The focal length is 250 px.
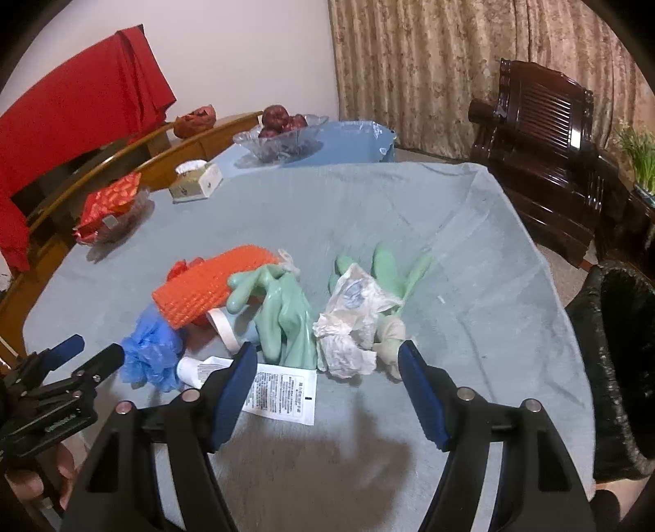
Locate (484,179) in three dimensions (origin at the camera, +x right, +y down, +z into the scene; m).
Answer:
(0.278, -0.176, 0.360)

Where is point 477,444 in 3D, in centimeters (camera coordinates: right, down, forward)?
(4.1, 4.5, 4.8)

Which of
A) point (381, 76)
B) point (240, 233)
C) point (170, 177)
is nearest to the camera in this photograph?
point (240, 233)

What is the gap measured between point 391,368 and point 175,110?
1.819 metres

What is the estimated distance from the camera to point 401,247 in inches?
11.94

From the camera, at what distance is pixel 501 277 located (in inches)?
9.59

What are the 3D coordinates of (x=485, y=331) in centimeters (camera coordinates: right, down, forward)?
(15.3, 5.1, 20.6)

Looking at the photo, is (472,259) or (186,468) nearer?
(186,468)

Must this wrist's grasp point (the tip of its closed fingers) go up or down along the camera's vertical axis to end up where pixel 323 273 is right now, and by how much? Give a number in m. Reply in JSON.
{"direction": "up", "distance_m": 0.042}

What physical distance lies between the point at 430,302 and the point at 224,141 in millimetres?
1379

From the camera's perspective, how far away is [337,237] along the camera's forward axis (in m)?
0.335

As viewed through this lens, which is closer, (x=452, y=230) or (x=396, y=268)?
(x=396, y=268)

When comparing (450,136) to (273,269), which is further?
(450,136)

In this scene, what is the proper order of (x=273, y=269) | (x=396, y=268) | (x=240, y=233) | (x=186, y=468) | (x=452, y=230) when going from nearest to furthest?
(x=186, y=468)
(x=273, y=269)
(x=396, y=268)
(x=452, y=230)
(x=240, y=233)

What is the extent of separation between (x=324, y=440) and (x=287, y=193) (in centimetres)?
40.6

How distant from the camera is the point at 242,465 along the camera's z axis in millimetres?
152

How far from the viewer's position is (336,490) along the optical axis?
13.5 centimetres

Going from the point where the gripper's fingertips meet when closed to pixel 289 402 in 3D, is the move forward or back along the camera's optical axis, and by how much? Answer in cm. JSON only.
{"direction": "forward", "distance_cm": 5.1}

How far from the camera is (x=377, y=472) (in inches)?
5.54

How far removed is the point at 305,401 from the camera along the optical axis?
0.178m

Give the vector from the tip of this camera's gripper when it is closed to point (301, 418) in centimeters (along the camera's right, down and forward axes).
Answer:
(-2.2, 7.3, 4.7)

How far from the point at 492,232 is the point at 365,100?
2.310 meters

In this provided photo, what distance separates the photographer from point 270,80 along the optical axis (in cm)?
151.3

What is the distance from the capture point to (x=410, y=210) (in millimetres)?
357

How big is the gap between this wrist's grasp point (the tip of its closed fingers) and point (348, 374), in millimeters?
68

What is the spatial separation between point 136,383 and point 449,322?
0.346m

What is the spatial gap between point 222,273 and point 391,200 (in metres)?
0.280
